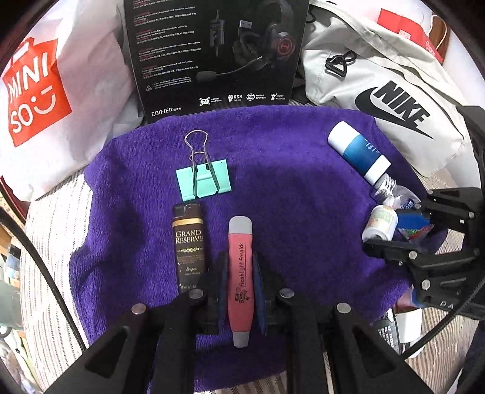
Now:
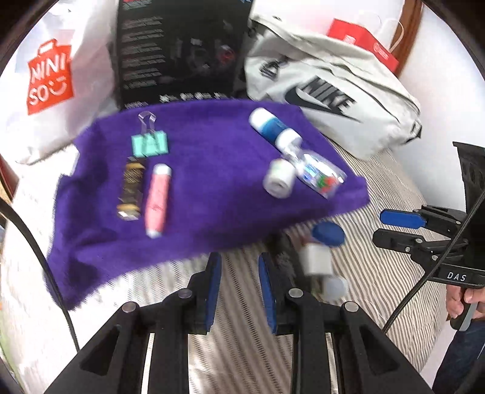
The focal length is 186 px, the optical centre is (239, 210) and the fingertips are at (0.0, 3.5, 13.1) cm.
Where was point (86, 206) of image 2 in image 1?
[122, 290]
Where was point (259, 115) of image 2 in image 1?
[341, 131]
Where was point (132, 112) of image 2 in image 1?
[165, 125]
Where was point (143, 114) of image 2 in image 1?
[188, 132]
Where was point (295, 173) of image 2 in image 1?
[395, 222]
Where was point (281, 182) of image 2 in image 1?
[382, 235]
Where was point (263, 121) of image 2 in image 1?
[347, 140]
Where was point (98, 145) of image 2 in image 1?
[121, 182]
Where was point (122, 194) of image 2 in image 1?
[174, 267]
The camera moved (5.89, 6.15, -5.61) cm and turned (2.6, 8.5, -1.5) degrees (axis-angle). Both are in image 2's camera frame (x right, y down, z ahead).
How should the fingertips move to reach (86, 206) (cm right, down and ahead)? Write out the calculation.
Match in image 1: (122, 290)
Lens distortion: too large to triangulate
Estimated depth: about 13.7 cm
Right of the camera: about -15.0 cm
Down from the camera: about -0.4 cm
From the fingertips = (right, down, depth) - fingertips = (-15.0, -0.4, 13.7) - (0.0, 3.5, 13.1) = (-15.0, -3.9, 0.6) cm
If I closed now, would that point be between the fingertips? no
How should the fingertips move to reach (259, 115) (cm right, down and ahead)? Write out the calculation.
Match in image 1: (341, 131)
Lens distortion: too large to triangulate
Estimated depth: about 24.3 cm
Right of the camera: about 2.9 cm
Down from the camera: about -13.6 cm
From the fingertips = (right, down, depth) - fingertips = (2.9, -13.6, 24.3) - (0.0, 3.5, 13.1) = (2.9, -17.1, 11.2) cm
If I closed now, would that point be between the fingertips? no
